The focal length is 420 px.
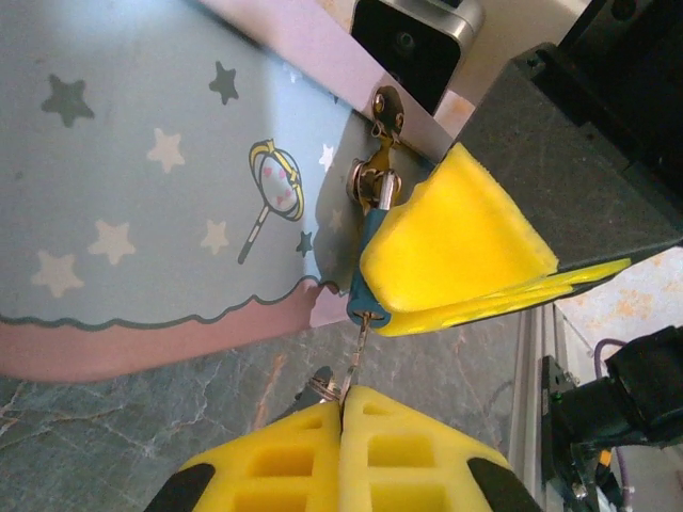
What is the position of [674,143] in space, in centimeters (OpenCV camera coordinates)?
(8.3, -2.8, 10.2)

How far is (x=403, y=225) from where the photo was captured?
0.091 m

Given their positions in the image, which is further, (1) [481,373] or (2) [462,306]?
(1) [481,373]

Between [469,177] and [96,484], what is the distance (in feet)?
0.519

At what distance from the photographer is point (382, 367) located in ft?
0.966

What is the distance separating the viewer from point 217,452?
6.7 cm

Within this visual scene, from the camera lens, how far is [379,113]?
109mm

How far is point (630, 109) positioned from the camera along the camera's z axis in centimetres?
11.0

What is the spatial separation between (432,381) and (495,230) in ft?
0.863

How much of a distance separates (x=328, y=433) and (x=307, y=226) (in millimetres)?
46

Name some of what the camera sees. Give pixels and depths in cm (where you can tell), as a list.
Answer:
- tin (160,192)
- metal hasp (376,176): 11.2 cm
- key (362,339)
- padlock (363,294): 10.1 cm

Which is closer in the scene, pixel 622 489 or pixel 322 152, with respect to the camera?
pixel 322 152

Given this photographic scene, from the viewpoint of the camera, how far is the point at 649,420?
36.3 cm

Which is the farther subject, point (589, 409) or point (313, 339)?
point (589, 409)

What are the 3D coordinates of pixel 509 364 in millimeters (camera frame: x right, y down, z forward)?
(186, 115, 448)

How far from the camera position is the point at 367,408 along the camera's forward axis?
0.079 m

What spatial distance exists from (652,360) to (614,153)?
1.210 feet

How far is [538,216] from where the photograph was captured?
0.297 ft
